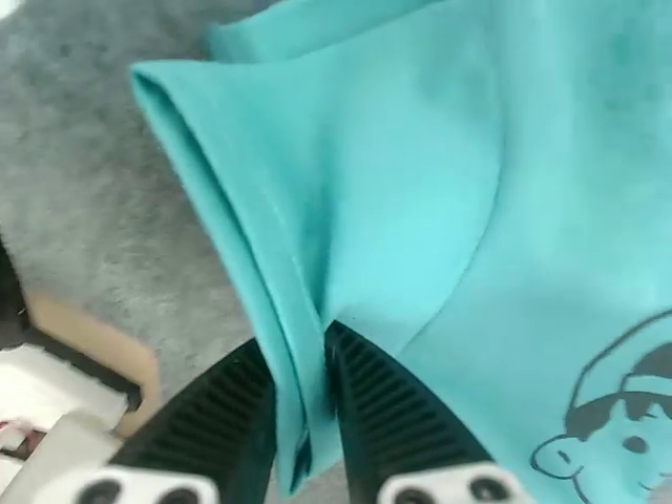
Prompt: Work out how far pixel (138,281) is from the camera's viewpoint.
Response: Approximately 20.2 cm

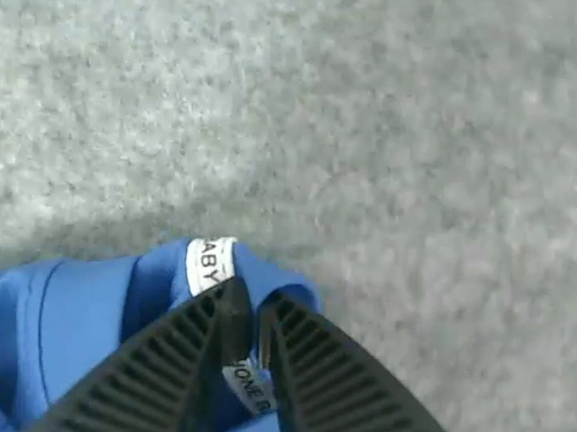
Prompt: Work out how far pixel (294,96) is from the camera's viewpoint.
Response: Approximately 13.7 cm

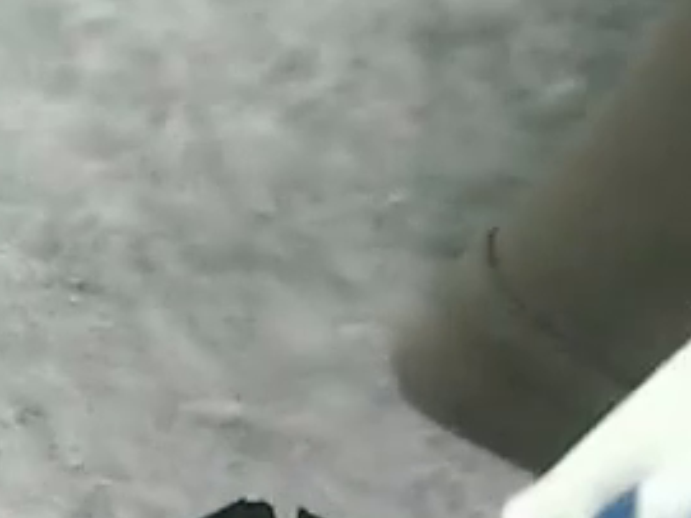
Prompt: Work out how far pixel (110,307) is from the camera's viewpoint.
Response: Approximately 14.4 cm

